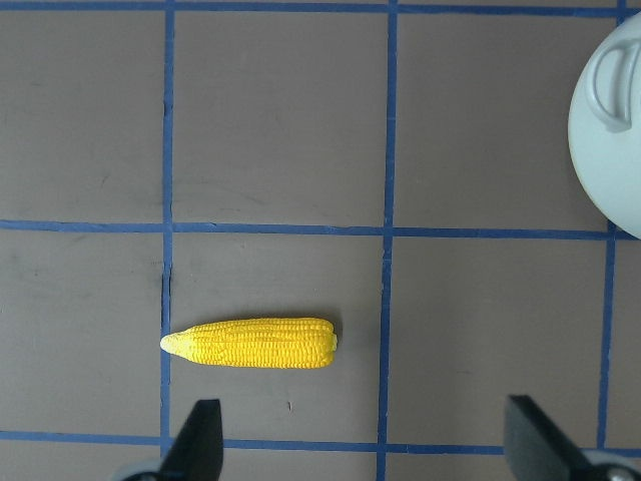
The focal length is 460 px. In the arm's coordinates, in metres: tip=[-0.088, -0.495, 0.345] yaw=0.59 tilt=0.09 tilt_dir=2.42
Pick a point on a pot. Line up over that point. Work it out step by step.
Pot: at (610, 150)
Where the gripper would land: (342, 288)
Gap right in the picture ≈ 0.232 m
Gap up in the picture ≈ 0.130 m
Picture right, in the arm's axes = (cos(yaw), sin(yaw)) = (cos(0.59), sin(0.59)) = (0.831, 0.556)
Picture up, in the arm's axes = (-sin(yaw), cos(yaw)) = (-0.556, 0.831)
Move = gap right × picture right + gap up × picture up = 0.232 × (0.831, 0.556) + 0.130 × (-0.556, 0.831) = (0.121, 0.237) m
New position = tip + move = (-0.088, -0.495) + (0.121, 0.237) = (0.033, -0.258) m
Length of the move = √(0.121² + 0.237²) = 0.266 m
Already lined up (within 0.02 m)? 0.266 ≥ 0.02, so no
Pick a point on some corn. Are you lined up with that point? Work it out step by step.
Corn: at (249, 343)
Where the gripper would land: (342, 288)
Gap right in the picture ≈ -0.094 m
Gap up in the picture ≈ -0.048 m
Picture right, in the arm's axes = (cos(yaw), sin(yaw)) = (cos(0.59), sin(0.59)) = (0.831, 0.556)
Picture up, in the arm's axes = (-sin(yaw), cos(yaw)) = (-0.556, 0.831)
Move = gap right × picture right + gap up × picture up = -0.094 × (0.831, 0.556) + (-0.048) × (-0.556, 0.831) = (-0.051, -0.092) m
New position = tip + move = (-0.088, -0.495) + (-0.051, -0.092) = (-0.139, -0.587) m
Length of the move = √((-0.051)² + (-0.092)²) = 0.105 m
Lined up (within 0.02 m)? 0.105 ≥ 0.02, so no
